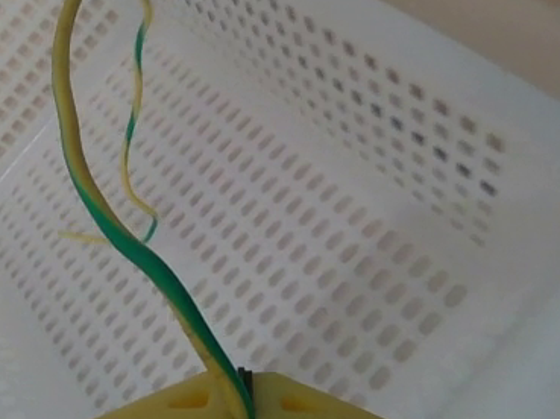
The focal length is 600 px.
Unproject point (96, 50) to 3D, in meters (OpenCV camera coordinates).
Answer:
(-0.118, -0.102, 0.374)

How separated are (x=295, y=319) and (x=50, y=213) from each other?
0.17 metres

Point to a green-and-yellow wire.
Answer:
(66, 84)

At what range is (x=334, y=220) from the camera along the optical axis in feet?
0.94

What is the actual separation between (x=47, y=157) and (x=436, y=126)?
0.26m

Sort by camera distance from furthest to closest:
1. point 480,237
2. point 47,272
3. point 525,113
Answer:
point 47,272
point 480,237
point 525,113

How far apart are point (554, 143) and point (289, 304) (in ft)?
0.50

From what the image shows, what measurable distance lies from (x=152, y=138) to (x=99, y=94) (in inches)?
2.32

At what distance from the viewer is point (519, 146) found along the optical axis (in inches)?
6.67

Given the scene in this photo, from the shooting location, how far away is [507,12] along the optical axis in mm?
184

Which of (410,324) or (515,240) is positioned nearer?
(515,240)

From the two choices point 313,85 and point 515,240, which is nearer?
point 515,240

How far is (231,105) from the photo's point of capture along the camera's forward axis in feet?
1.09

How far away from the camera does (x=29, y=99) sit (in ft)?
1.20

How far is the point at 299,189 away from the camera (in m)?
0.30

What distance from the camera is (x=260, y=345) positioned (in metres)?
0.28

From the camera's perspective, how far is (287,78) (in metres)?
0.28

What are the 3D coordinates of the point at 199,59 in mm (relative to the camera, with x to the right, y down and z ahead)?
(-48, -88, 347)
